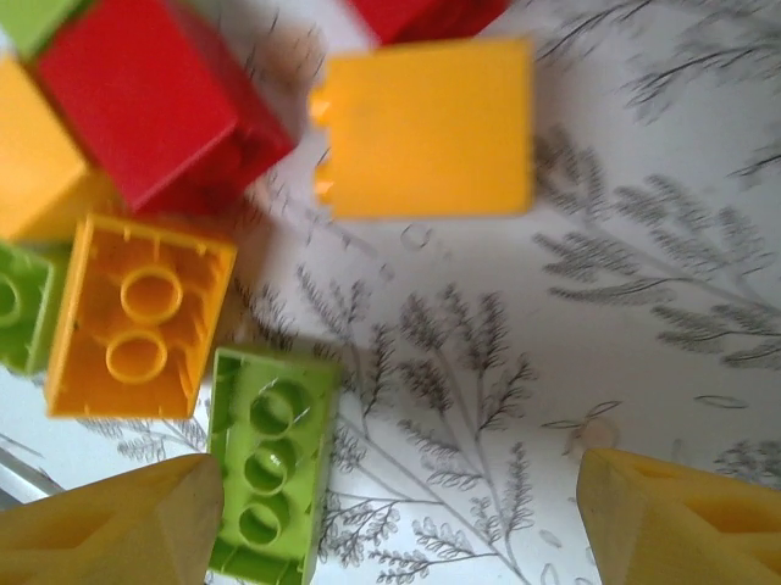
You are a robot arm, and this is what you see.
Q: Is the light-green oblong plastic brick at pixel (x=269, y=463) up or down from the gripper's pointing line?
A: In the gripper's frame, the vertical direction toward the light-green oblong plastic brick at pixel (x=269, y=463) is down.
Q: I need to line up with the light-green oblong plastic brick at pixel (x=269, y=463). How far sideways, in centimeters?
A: I need to move sideways to line up with the light-green oblong plastic brick at pixel (x=269, y=463), and the move is 3.5cm left.
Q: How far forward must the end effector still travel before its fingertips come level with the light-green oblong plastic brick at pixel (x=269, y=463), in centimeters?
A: The approach-axis offset between the TCP and the light-green oblong plastic brick at pixel (x=269, y=463) is 2.8cm.
